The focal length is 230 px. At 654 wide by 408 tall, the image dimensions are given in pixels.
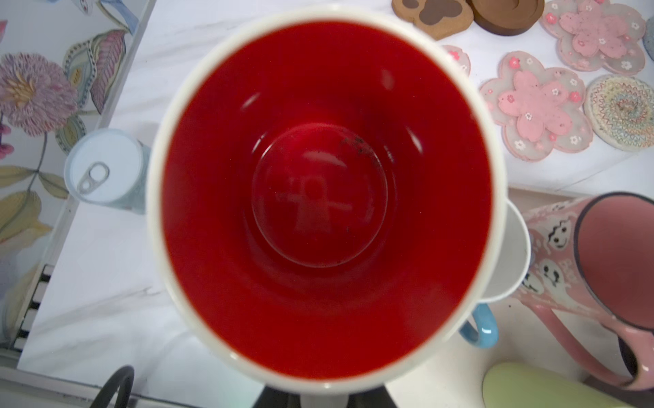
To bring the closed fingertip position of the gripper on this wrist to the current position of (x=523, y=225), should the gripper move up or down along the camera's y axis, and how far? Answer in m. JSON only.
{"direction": "up", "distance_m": 0.032}

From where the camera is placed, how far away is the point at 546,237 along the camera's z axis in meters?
0.176

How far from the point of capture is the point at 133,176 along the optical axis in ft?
0.741

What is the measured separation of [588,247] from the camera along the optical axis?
0.154 m

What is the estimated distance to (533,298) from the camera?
0.202 metres

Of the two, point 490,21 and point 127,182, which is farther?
point 490,21

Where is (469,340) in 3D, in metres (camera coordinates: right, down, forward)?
(0.116, 0.106, 0.183)

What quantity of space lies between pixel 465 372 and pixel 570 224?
0.178 m

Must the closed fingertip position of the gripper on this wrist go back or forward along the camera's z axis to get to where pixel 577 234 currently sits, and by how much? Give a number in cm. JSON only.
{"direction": "forward", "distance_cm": 6.3}

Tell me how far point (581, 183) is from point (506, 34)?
0.220 m

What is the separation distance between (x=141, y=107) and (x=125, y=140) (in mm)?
103

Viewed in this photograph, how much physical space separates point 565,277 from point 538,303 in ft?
0.201

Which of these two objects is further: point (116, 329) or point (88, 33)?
point (88, 33)

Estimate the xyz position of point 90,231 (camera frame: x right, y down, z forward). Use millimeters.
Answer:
(-275, 37, 270)

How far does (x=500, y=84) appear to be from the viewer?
319 mm

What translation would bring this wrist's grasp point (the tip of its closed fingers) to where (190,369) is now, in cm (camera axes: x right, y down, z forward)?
(-13.9, 11.6, 14.5)

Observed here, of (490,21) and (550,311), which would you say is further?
(490,21)

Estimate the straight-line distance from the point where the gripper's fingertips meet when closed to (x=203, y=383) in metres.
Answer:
0.228

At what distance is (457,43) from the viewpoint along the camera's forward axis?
1.098 ft

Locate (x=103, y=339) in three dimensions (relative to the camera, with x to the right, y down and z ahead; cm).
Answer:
(-23.6, 14.2, 24.6)

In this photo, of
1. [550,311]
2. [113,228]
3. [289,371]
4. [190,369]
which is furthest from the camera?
[113,228]

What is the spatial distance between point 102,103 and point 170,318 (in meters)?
0.335

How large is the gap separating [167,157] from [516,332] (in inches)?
13.82

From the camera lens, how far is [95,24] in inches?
13.13

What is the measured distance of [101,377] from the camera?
238 mm

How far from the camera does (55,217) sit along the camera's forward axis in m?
0.274

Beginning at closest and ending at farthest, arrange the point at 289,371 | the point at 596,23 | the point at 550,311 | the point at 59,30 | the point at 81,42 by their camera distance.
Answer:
the point at 289,371 → the point at 550,311 → the point at 59,30 → the point at 81,42 → the point at 596,23
